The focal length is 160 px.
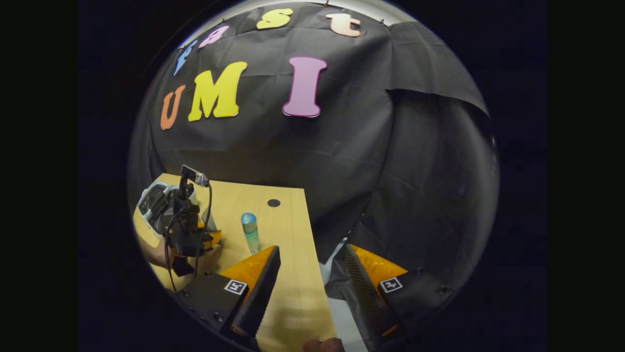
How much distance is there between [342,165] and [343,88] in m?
0.444

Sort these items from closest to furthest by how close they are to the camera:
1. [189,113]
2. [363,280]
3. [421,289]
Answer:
1. [421,289]
2. [363,280]
3. [189,113]

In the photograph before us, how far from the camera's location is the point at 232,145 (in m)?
0.680

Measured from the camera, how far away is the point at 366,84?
0.588m

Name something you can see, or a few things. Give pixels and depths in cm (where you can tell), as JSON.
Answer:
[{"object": "bottle", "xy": [251, 231], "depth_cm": 35.0}, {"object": "suitcase", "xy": [154, 203]}]

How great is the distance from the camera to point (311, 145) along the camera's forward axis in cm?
72.4

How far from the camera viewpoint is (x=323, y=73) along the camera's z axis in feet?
1.779

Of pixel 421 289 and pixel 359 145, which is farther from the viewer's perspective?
pixel 359 145

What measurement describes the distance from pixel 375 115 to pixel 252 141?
61.5 cm

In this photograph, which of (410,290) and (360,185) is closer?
(410,290)

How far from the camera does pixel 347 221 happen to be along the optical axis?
98.5 cm

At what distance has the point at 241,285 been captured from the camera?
6.7 centimetres

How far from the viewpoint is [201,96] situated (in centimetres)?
52.5

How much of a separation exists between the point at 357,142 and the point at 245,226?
2.155 feet

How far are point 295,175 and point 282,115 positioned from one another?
0.338 metres

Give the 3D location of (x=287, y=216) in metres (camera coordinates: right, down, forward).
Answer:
(-0.084, 0.113, 0.606)

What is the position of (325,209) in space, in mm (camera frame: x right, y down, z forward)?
(93, 118, 918)

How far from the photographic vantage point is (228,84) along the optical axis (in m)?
0.524
